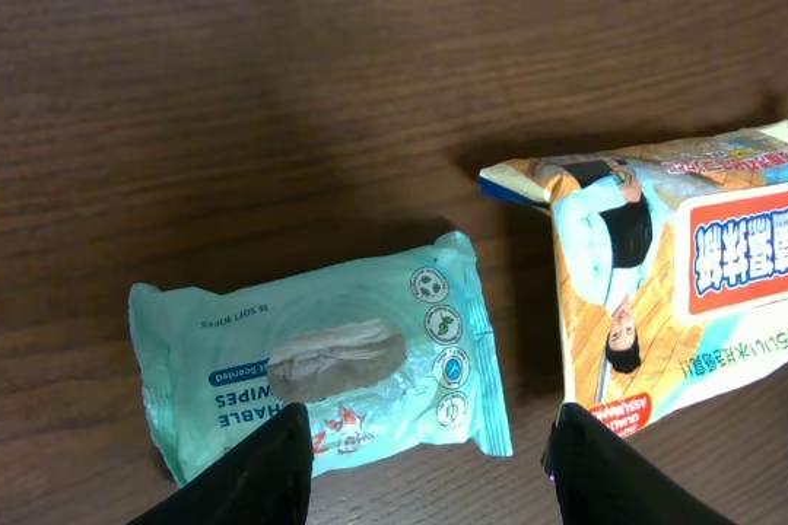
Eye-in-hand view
Q: What's the camera's distance to the green wipes pack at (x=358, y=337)?
A: 15.3 cm.
Q: What lateral offset separates the green wipes pack from the gripper's fingertips?
A: Left 2.2 cm.
